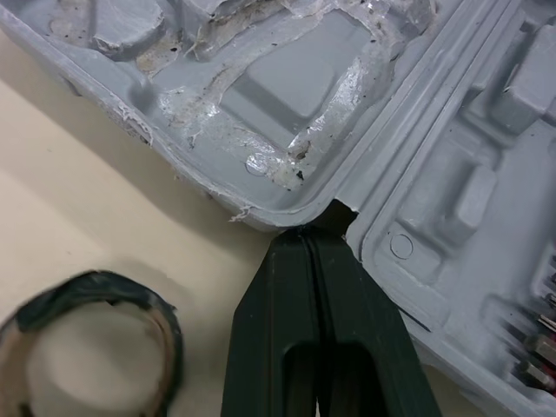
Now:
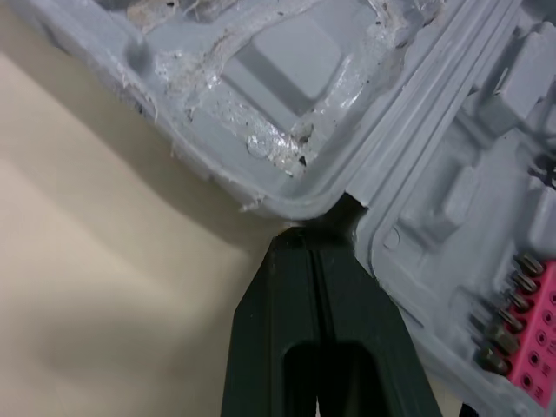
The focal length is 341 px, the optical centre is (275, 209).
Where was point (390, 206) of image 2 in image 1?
moved
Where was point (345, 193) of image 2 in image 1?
moved
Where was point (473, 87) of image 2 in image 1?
moved
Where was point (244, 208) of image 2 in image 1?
moved
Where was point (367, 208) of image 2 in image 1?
moved
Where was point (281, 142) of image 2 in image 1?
moved
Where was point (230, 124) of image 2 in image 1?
moved
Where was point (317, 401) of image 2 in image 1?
on the gripper
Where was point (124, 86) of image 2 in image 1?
moved
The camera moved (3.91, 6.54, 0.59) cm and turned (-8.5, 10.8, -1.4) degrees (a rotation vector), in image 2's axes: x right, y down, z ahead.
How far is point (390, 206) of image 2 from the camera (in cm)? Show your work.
Match in image 1: it moved, so can't triangulate
Depth ≈ 9.2 cm
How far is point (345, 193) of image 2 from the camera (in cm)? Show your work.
Match in image 1: it moved, so can't triangulate
Depth ≈ 8.6 cm
